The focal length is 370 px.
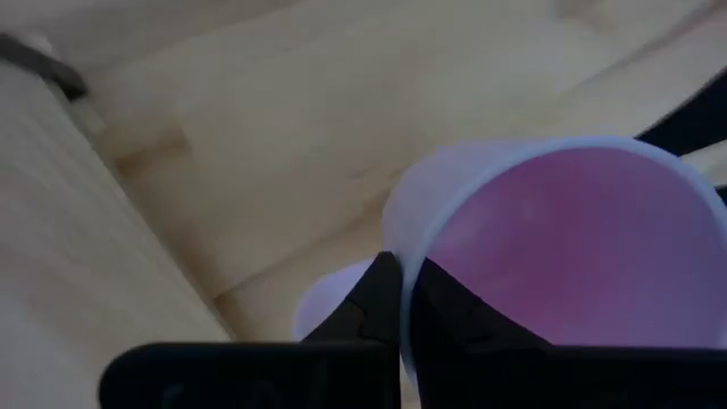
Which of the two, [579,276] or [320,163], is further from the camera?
[320,163]

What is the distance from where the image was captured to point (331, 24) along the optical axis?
7.57 inches

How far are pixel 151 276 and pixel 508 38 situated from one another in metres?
0.25

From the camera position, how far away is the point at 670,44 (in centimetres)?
31.2

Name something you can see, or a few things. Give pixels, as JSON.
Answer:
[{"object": "handle", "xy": [331, 309]}]

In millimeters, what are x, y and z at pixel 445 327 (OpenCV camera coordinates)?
(14, 21, 64)

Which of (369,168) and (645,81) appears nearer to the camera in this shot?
(369,168)

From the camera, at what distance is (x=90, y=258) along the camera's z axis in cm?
12.7

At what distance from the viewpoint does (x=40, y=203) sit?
0.12 meters

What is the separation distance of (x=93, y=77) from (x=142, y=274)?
0.09 m

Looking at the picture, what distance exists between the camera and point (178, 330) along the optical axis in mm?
144

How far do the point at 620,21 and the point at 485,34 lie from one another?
13.5 centimetres

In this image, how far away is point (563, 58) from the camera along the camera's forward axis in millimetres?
265

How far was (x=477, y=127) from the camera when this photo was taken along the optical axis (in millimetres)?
244

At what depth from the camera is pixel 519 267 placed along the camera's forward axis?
0.15 metres

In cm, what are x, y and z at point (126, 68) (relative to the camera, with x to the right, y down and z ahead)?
(-10.5, -6.1, 15.9)

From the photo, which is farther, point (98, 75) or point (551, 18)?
point (551, 18)

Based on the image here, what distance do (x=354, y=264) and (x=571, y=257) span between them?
0.395 feet
